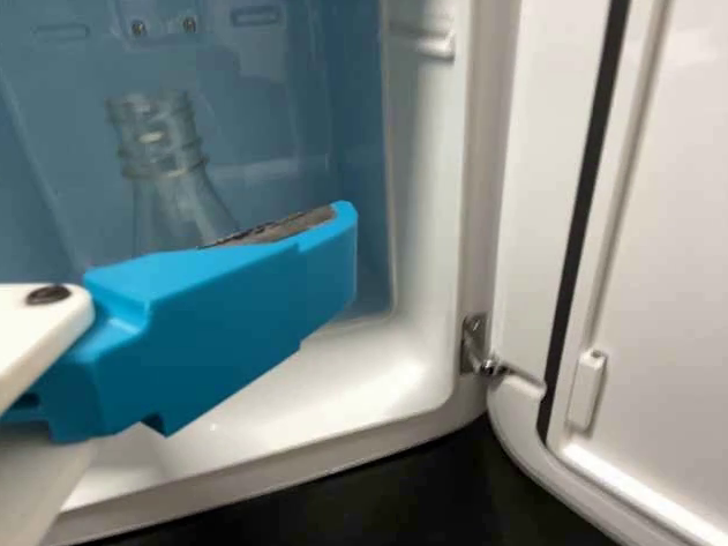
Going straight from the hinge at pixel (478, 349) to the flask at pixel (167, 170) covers 16 cm.
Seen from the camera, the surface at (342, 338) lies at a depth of 30 cm.
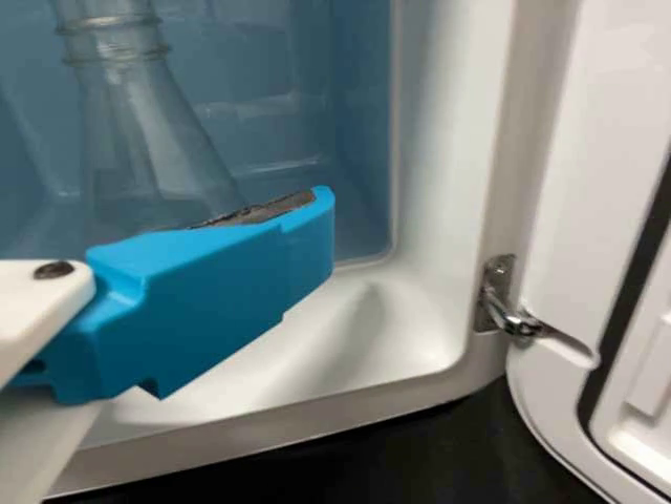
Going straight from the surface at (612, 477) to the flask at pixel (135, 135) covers 21 cm.
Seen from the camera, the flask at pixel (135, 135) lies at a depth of 18 cm.
